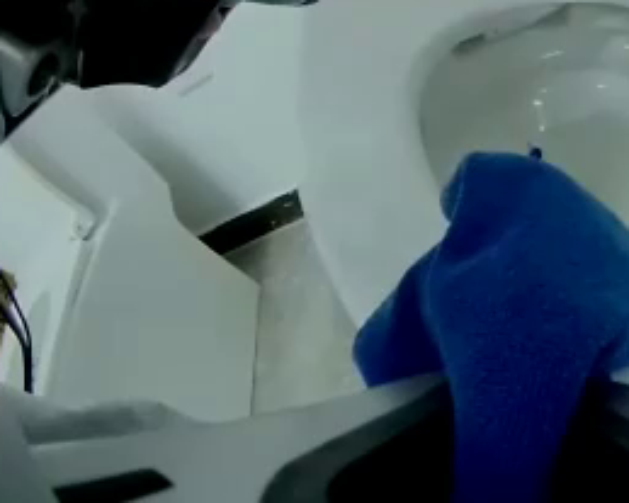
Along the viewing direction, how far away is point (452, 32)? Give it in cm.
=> 26.1 centimeters
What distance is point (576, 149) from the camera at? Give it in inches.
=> 12.9 inches
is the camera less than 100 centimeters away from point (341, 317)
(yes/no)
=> yes
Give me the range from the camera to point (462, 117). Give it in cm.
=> 38.7 centimeters
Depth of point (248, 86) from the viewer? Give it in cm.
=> 70.2 centimeters
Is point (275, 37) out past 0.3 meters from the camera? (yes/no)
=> yes
